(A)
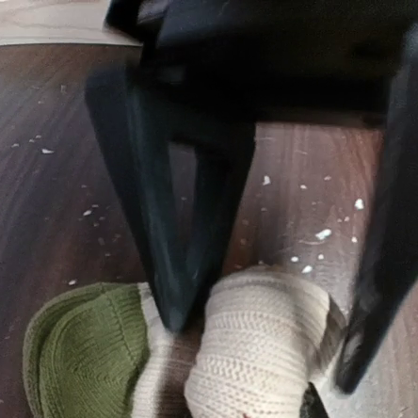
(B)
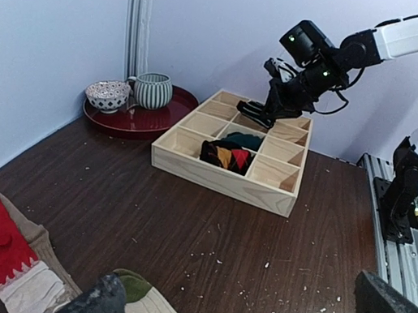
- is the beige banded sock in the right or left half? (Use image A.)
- right
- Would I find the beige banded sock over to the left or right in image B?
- left
